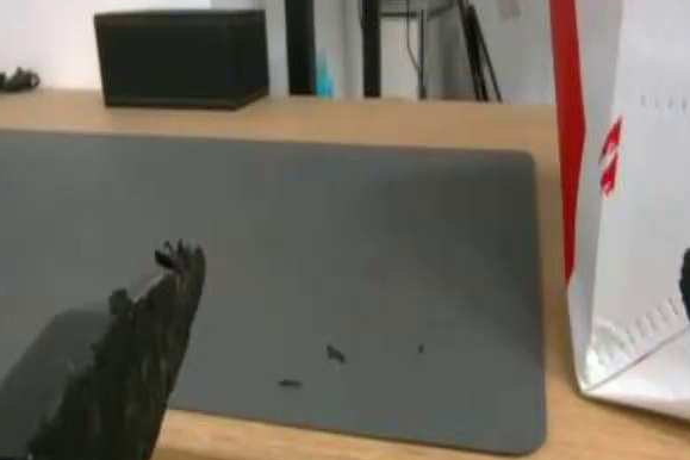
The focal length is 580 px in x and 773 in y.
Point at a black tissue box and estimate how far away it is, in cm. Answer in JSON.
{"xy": [173, 60], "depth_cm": 78.3}
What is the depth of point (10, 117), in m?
0.772
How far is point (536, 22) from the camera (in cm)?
287.4
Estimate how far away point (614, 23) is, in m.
0.222
